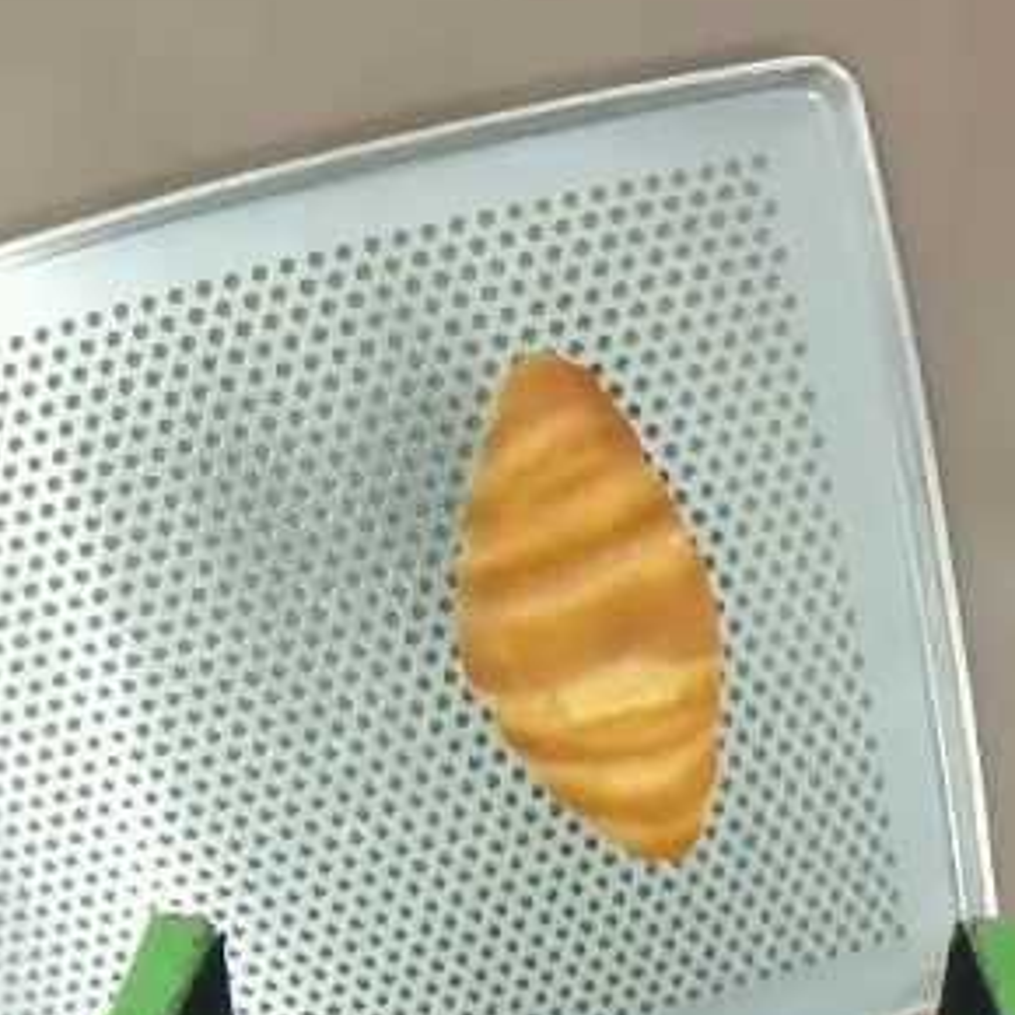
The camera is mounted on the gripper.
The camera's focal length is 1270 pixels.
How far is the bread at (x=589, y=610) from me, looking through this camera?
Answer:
Somewhere near 32.3 centimetres.
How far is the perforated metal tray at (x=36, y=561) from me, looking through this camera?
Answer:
Somewhere near 34.8 centimetres.
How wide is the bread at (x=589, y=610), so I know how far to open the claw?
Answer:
I'd say 6.8 centimetres.
